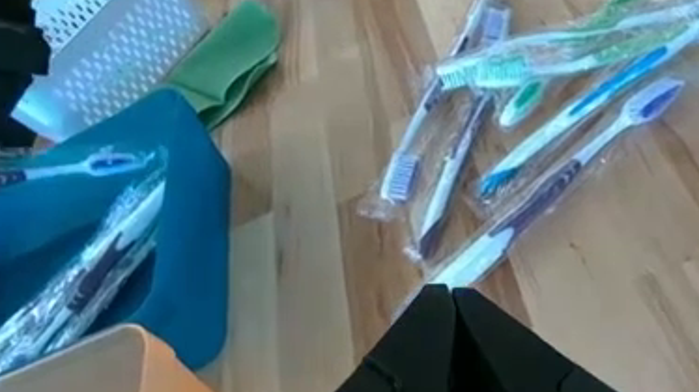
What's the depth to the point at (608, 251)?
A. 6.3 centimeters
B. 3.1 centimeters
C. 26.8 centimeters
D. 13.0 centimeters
C

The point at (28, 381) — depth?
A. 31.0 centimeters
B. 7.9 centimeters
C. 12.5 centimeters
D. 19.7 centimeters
A

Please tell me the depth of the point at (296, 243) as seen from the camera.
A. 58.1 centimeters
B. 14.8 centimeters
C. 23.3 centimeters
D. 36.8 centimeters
D

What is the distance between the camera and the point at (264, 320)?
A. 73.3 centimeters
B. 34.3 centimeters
B

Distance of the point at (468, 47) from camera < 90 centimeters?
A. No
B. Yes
B

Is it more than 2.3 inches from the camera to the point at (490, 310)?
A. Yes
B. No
A

